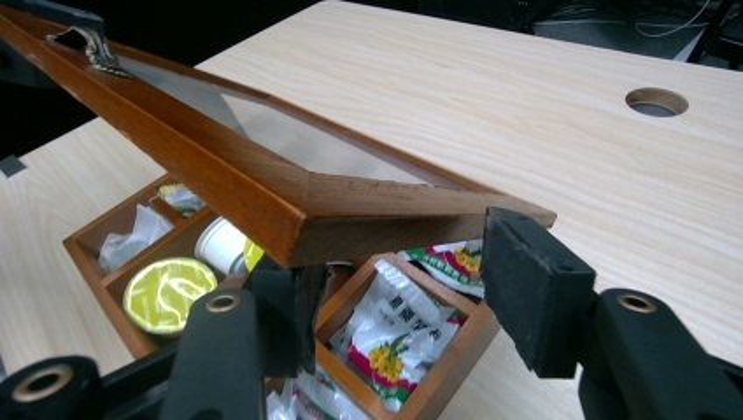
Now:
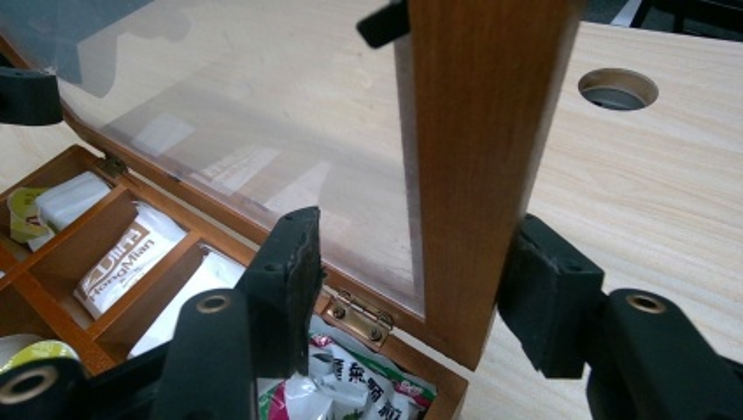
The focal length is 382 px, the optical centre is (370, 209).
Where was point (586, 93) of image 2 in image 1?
[631, 106]
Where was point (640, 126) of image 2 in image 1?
[671, 128]
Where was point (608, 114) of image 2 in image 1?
[647, 118]
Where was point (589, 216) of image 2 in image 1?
[627, 180]
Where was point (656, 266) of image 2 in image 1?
[673, 212]
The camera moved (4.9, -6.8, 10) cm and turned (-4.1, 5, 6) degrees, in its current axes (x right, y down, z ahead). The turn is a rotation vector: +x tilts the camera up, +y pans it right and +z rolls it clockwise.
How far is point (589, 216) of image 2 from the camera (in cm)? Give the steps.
In image 1: (627, 180)
Lens distortion: small
With the camera's turn undone = (627, 180) rotated by (4.1, -5, -6) degrees = (578, 131)
Disparity in y = 131 - 216 = -85 px
Pixels from centre = 131 - 209 = -78 px
Depth = (focal length · move down - pixels from centre · move ahead) / disparity = (382 · (-6.8) - (-78) · 10) / (-85) = (-2597.6 - (-780)) / (-85) = -1817.6 / (-85) = 21.4 cm
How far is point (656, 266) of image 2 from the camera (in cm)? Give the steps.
In image 1: (673, 212)
Lens distortion: small
With the camera's turn undone = (673, 212) rotated by (4.1, -5, -6) degrees = (621, 157)
Disparity in y = 157 - 266 = -109 px
Pixels from centre = 157 - 209 = -52 px
Depth = (focal length · move down - pixels from centre · move ahead) / disparity = (382 · (-6.8) - (-52) · 10) / (-109) = (-2597.6 - (-520)) / (-109) = -2077.6 / (-109) = 19.1 cm
